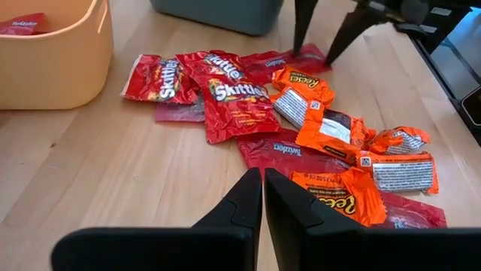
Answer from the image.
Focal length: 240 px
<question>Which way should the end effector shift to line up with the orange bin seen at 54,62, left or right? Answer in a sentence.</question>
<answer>Relative to my fingers, the orange bin seen at 54,62 is on my left.</answer>
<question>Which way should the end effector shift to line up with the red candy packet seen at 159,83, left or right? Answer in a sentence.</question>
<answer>Relative to my fingers, the red candy packet seen at 159,83 is on my left.</answer>
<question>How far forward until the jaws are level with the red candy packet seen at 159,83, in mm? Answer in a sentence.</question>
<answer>In the pointing direction, the distance still to close between the jaws and the red candy packet seen at 159,83 is 145 mm.</answer>
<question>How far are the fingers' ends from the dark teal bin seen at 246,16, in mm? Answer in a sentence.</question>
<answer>The dark teal bin seen at 246,16 sits 278 mm from the gripper's fingertips.</answer>
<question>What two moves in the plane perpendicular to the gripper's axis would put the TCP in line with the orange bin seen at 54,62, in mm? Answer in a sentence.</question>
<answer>It's 143 mm left and 47 mm up in the gripper's frame.</answer>
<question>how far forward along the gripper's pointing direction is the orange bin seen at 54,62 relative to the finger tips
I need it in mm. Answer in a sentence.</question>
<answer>To be level with the orange bin seen at 54,62, the gripper must still advance 81 mm.</answer>
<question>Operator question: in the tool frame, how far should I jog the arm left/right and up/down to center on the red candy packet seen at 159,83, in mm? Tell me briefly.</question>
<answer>You'd move 92 mm left and 25 mm up.</answer>
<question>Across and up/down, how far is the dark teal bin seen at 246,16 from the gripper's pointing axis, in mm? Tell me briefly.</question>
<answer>Move the gripper 7 mm left and 97 mm up.</answer>
